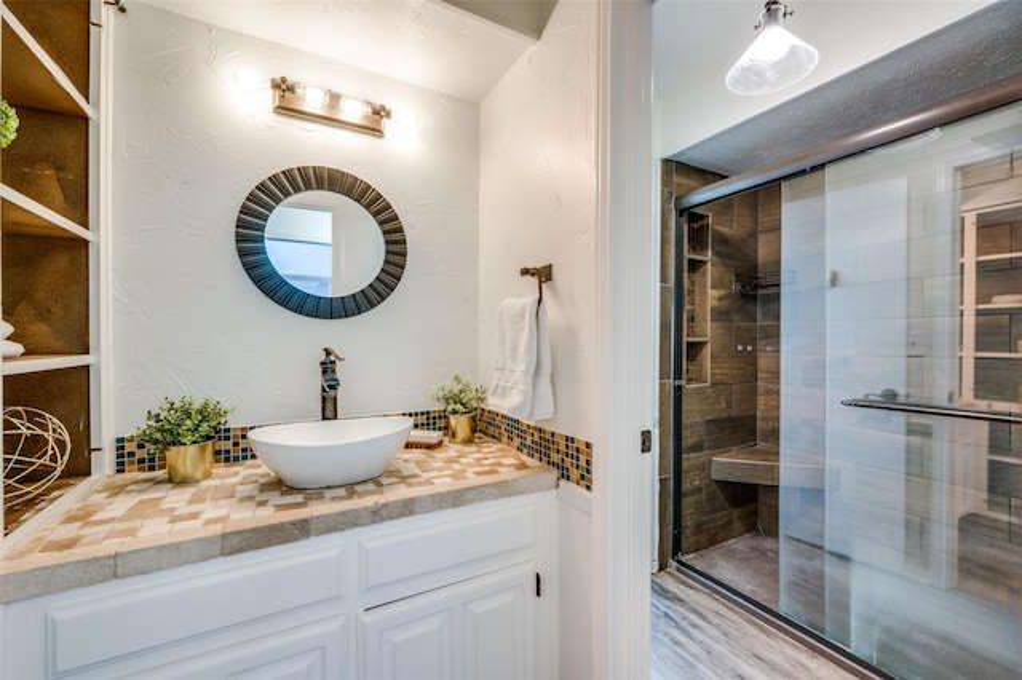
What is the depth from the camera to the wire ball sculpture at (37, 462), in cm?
109.5
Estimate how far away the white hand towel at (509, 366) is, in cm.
136.1
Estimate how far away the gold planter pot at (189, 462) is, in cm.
116.2
